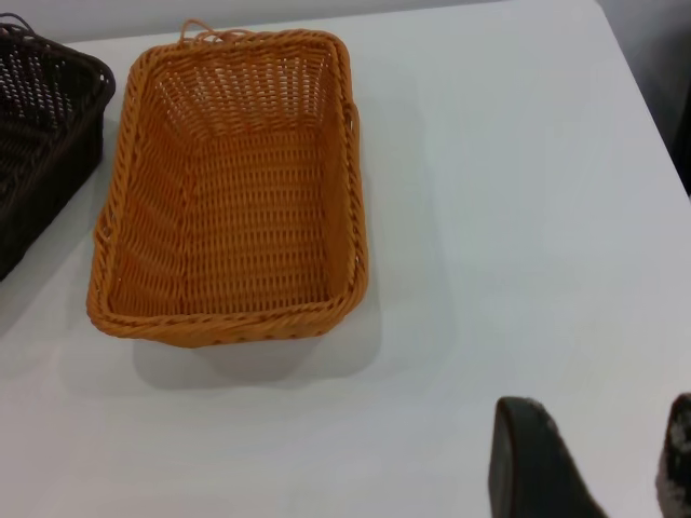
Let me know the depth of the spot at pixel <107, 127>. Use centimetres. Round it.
roughly 68 centimetres
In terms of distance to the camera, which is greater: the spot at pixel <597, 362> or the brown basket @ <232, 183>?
the brown basket @ <232, 183>
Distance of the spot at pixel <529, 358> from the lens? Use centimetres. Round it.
roughly 50 centimetres
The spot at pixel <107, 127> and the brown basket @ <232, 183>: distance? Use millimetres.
roughly 165 millimetres
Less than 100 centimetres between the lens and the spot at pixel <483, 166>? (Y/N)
Y
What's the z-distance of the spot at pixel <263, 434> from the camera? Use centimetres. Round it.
roughly 48 centimetres
